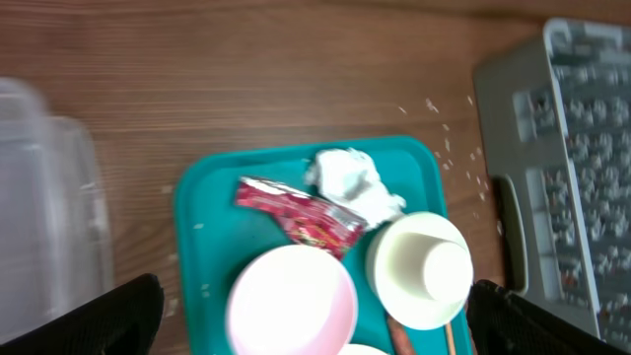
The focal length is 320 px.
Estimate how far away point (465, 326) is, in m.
0.392
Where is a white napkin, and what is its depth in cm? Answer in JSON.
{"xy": [342, 173], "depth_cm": 34.2}
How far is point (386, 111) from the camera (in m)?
0.405
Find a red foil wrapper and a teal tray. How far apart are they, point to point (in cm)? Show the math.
Red foil wrapper: at (318, 223), depth ≈ 32.2 cm
Teal tray: at (227, 232), depth ≈ 32.7 cm
Gap in the image plane ≈ 9.4 cm
Depth gap = 32.7 − 32.2 = 0.5 cm
Distance = √(gap in the image plane² + depth gap²) = √(9.4² + 0.5²) = 9.4 cm
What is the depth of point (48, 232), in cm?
27.9
